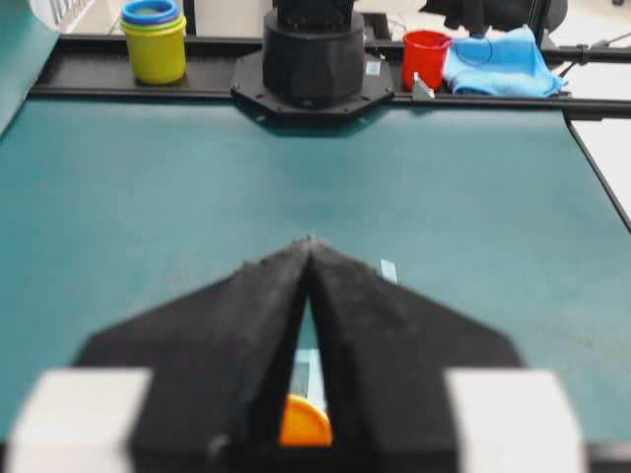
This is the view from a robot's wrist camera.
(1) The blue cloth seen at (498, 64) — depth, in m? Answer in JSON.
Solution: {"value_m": 0.90}
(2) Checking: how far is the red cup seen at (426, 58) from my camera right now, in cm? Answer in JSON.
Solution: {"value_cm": 83}
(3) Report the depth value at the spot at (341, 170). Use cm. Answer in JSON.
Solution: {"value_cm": 69}
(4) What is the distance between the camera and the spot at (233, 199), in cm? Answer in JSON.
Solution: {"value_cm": 64}
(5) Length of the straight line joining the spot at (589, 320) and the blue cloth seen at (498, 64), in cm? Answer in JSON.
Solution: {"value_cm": 50}
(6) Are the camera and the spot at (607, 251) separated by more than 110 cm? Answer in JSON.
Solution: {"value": false}
